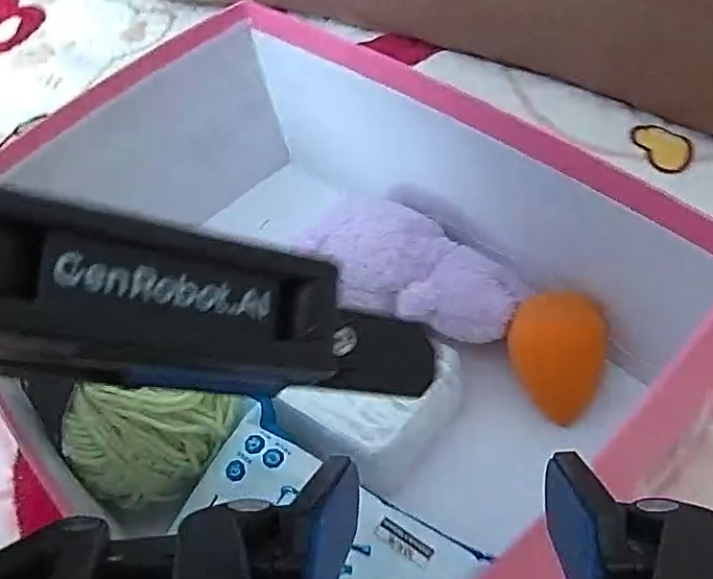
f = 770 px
Find the depth of point (378, 42).
It's 52.4 cm away.

Camera distance of point (408, 454)?
Around 30.1 cm.

What's the distance from my viewpoint to point (555, 69)?
Maybe 43.8 cm.

